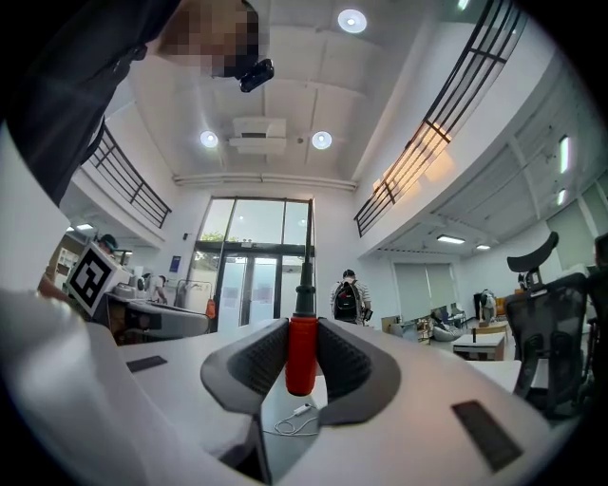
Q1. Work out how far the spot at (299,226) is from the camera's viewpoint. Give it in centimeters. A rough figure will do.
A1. 444 cm

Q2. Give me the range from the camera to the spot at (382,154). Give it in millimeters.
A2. 3098 mm

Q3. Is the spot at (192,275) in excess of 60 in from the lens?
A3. yes

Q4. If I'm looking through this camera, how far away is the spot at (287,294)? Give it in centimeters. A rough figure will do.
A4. 365 cm

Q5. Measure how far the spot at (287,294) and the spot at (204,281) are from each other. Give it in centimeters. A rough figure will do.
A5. 230 cm

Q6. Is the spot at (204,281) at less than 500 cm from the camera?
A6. yes

